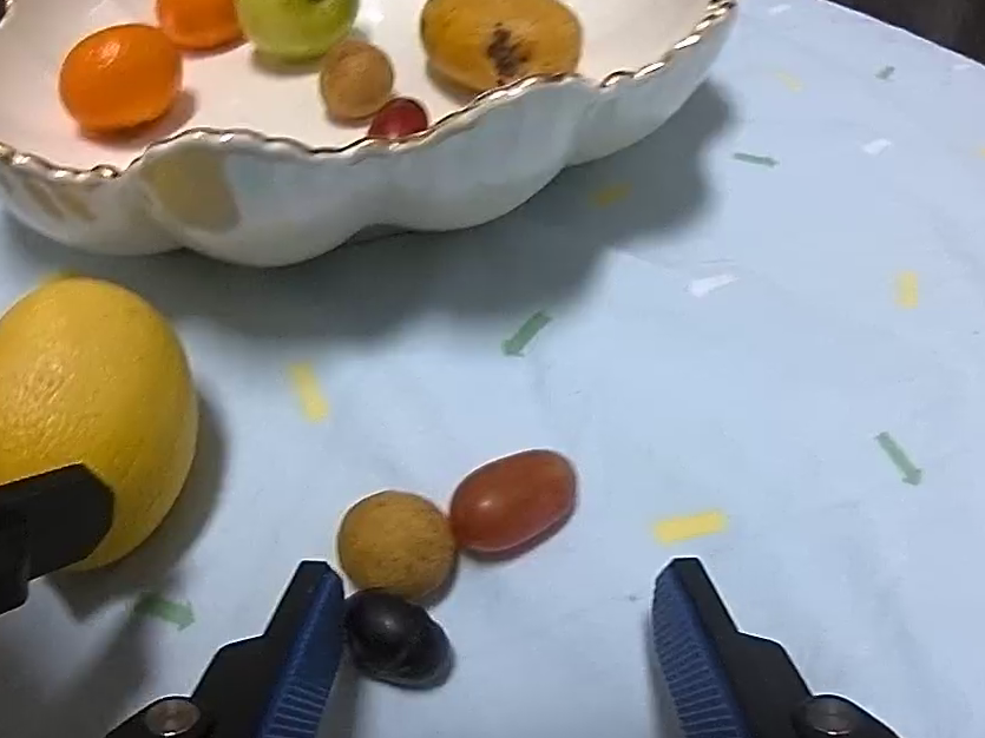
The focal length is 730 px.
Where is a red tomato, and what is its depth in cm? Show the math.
Pixel: (512, 500)
Edges: (452, 534), (575, 472)
Apparent span = √((575 - 452)² + (534 - 472)²) = 138 px
Physical span ≈ 2.8 cm
Depth = focal length × physical span / apparent span = 730 × 2.8 / 138 = 14.8 cm
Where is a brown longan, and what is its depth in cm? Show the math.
Pixel: (398, 542)
Edges: (336, 530), (455, 557)
Apparent span = √((455 - 336)² + (557 - 530)²) = 122 px
Physical span ≈ 2.4 cm
Depth = focal length × physical span / apparent span = 730 × 2.4 / 122 = 14.4 cm
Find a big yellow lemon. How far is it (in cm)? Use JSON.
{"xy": [79, 420], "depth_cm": 11.6}
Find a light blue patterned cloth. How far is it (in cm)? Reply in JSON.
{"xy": [897, 401], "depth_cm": 16.4}
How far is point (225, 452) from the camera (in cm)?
16.2
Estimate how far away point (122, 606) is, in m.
0.138
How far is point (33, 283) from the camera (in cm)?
19.7
